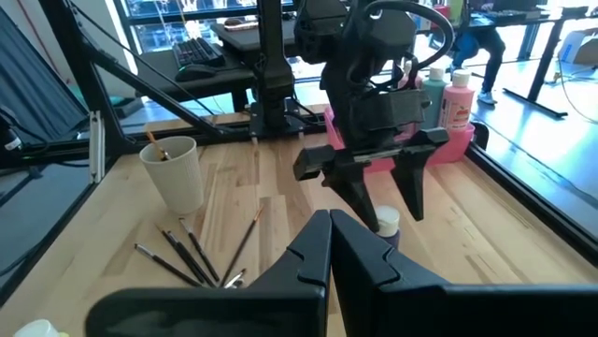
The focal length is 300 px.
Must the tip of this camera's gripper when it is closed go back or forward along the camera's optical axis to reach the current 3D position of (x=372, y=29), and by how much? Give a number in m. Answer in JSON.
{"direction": "forward", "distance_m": 0.175}

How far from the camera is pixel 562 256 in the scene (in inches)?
14.98

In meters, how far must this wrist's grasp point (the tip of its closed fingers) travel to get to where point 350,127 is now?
0.235

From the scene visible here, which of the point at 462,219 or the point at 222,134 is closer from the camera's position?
the point at 462,219

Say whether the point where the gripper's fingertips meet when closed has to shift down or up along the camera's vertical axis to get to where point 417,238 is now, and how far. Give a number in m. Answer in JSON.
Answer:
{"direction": "down", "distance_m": 0.078}

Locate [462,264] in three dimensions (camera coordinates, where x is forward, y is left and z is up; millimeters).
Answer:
(379, -198, -120)

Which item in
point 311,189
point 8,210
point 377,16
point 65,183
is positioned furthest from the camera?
point 65,183

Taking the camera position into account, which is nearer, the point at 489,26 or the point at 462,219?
the point at 462,219

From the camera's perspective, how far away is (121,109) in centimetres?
303.7

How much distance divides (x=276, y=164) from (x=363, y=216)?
12.48 inches

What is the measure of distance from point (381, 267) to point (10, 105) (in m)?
3.083

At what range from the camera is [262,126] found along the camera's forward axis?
701 millimetres

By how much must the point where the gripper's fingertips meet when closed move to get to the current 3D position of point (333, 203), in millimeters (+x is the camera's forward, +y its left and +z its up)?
(385, -35, -38)

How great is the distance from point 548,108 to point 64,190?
12.746ft

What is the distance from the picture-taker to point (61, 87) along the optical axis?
8.767 feet

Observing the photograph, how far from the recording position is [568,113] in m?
2.563

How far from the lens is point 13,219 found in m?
1.832

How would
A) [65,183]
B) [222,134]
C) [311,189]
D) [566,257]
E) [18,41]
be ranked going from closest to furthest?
1. [566,257]
2. [311,189]
3. [222,134]
4. [65,183]
5. [18,41]

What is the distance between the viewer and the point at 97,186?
1.897ft

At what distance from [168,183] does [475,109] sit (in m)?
2.965

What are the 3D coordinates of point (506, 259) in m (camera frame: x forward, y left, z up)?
(0.380, -0.255, -0.115)

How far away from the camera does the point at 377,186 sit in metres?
0.526

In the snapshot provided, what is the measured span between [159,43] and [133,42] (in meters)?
0.260

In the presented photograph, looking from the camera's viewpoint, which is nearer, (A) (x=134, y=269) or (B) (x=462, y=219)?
(A) (x=134, y=269)

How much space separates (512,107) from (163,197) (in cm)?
318.7

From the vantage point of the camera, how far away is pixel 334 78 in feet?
1.172

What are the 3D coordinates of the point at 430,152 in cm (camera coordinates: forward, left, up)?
(33.8, -14.0, 1.8)
